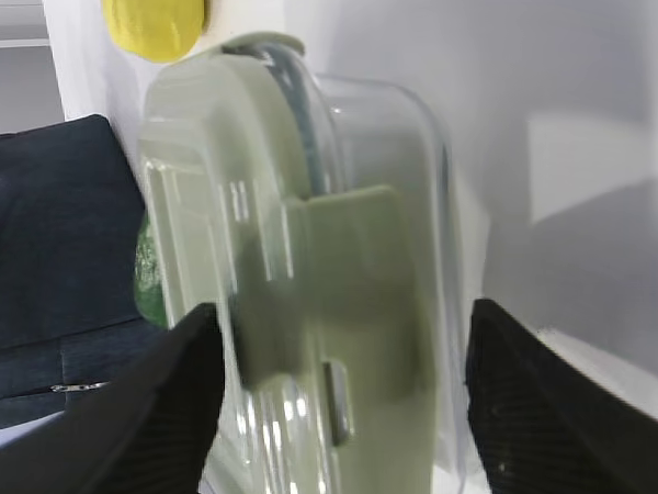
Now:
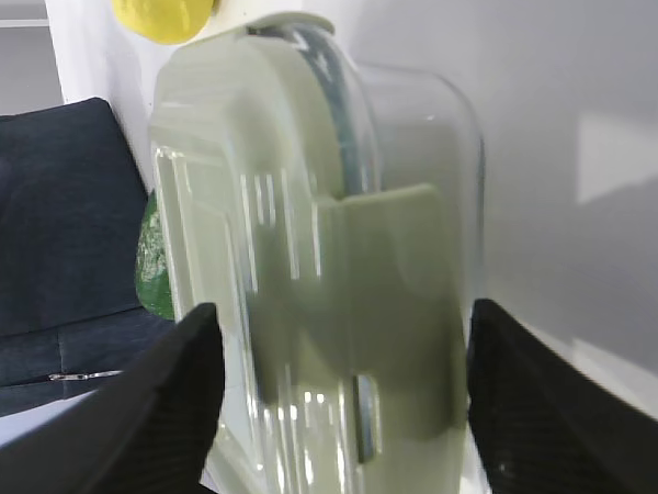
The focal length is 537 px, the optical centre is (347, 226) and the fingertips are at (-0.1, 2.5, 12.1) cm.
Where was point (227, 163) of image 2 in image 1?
[206, 171]
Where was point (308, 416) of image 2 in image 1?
[286, 405]
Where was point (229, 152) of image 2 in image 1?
[208, 161]
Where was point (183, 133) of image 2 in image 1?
[169, 145]
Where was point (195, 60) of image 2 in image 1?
[177, 77]
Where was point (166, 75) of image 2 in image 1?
[153, 91]
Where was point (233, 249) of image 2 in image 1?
[216, 252]
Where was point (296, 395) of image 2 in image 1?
[275, 386]
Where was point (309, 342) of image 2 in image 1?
[283, 334]
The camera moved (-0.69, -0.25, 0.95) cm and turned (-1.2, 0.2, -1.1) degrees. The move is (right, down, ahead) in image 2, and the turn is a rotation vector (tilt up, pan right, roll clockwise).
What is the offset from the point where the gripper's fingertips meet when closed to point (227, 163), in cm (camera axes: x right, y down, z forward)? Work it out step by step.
In image 1: (206, 171)
Lens distortion: small
Corrected for the turn = (206, 171) rotated by (1.2, -0.2, 1.1) degrees = (205, 157)
Disparity in x = 205 - 227 = -22 px
Pixels from centre = 205 - 347 = -142 px
Depth = (focal length × move right - pixels from centre × move ahead) / disparity = (537 × (-0.69) - (-142) × 0.95) / (-22) = (-370.53 - (-134.9)) / (-22) = -235.63 / (-22) = 10.7 cm
Right of the camera = (x - centre x) × depth / focal length = (227 - 347) × 10.7 / 537 = -2.4 cm
Down from the camera = (y - centre y) × depth / focal length = (163 - 226) × 10.7 / 537 = -1.3 cm
Offset = (right, down, depth) - fingertips = (-2.4, -1.3, 10.7) - (-0.1, 2.5, 12.1) = (-2.3, -3.8, -1.4) cm
Between the fingers? no
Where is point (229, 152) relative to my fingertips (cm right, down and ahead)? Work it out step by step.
In image 1: (208, 161)
Lens distortion: small
Corrected for the turn = (208, 161) rotated by (1.2, -0.2, 1.1) degrees = (207, 147)
Disparity in x = 207 - 229 = -22 px
Pixels from centre = 207 - 347 = -140 px
Depth = (focal length × move right - pixels from centre × move ahead) / disparity = (537 × (-0.69) - (-140) × 0.95) / (-22) = (-370.53 - (-133)) / (-22) = -237.53 / (-22) = 10.8 cm
Right of the camera = (x - centre x) × depth / focal length = (229 - 347) × 10.8 / 537 = -2.4 cm
Down from the camera = (y - centre y) × depth / focal length = (152 - 226) × 10.8 / 537 = -1.5 cm
Offset = (right, down, depth) - fingertips = (-2.4, -1.5, 10.8) - (-0.1, 2.5, 12.1) = (-2.3, -4.0, -1.3) cm
Between the fingers? no
